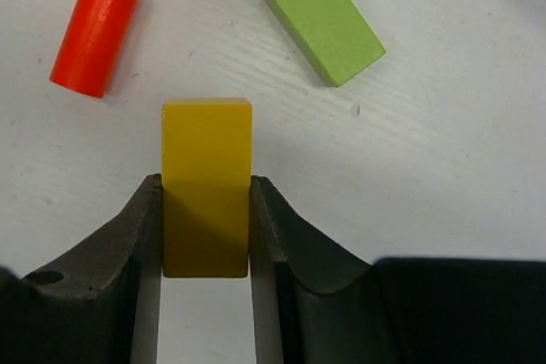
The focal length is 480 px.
1. A hand sweeping in sideways from the right side of the frame would come level with which one first, the red cylinder @ column 84, row 69 or the long yellow block @ column 206, row 131?
The long yellow block.
2. With the photo rotated by two full turns, is the long yellow block @ column 206, row 131 to the left or right of the red cylinder @ column 84, row 69?
Right.
3. If both were the same real size, which would look bigger in the photo: the long yellow block @ column 206, row 131 or the red cylinder @ column 84, row 69?
The long yellow block.
4. If a torch held at the camera lights two identical objects, which ends up lit more strongly, the long yellow block @ column 206, row 131 or the red cylinder @ column 84, row 69?
The long yellow block.
